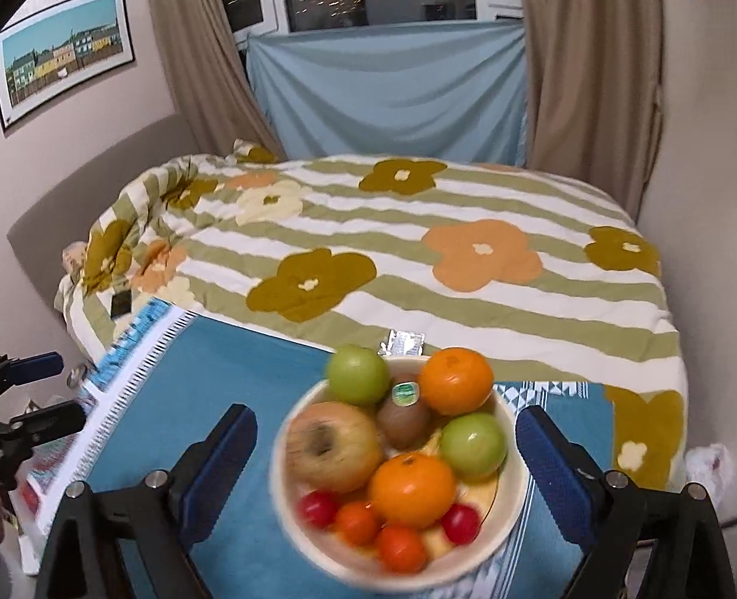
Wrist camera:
Between the cream bowl seen at <507, 516> and the small foil packet seen at <405, 341>, the nearer to the camera turns out to be the cream bowl.
Comparing the kiwi seen at <403, 419> and the draped blue sheet seen at <394, 86>, the more distant object is the draped blue sheet.
The scene depth at the red-yellow apple seen at <332, 449> is 210 mm.
Between the blue cloth seen at <254, 554> and point <319, 51>, the distance is 1658 mm.
The distance separating the small foil packet seen at <405, 341> and the kiwi seen at <403, 419> is roughly 340 mm.
The distance from the camera to point <413, 534> is 176 mm.
